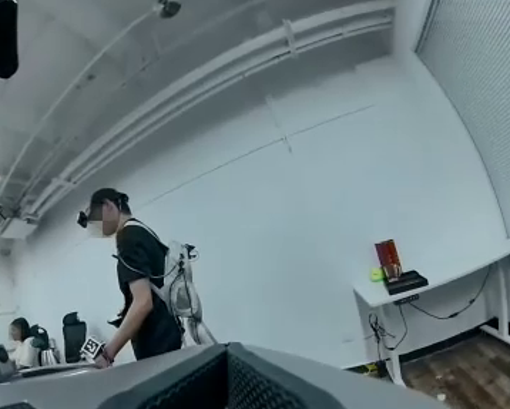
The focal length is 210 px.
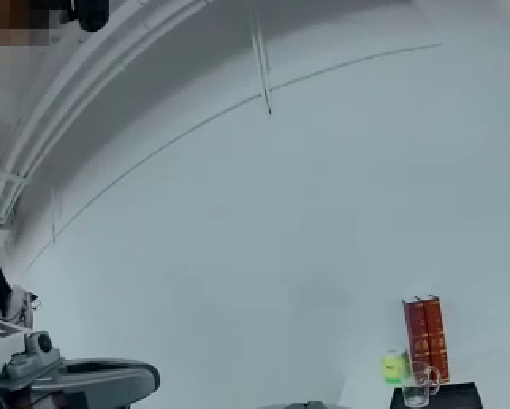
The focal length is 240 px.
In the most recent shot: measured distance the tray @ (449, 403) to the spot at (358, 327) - 0.45 metres
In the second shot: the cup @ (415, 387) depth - 0.38 metres
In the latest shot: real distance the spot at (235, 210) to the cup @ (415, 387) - 1.00 metres
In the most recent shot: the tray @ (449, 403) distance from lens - 0.30 metres
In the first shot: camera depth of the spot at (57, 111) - 2.09 metres
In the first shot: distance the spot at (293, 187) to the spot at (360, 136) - 0.73 metres
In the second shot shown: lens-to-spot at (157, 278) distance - 1.31 metres
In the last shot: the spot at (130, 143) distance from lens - 1.79 metres
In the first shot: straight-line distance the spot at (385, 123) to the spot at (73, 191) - 4.20 metres
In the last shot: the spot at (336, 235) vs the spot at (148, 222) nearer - the spot at (336, 235)
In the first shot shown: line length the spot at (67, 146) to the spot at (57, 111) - 0.50 metres
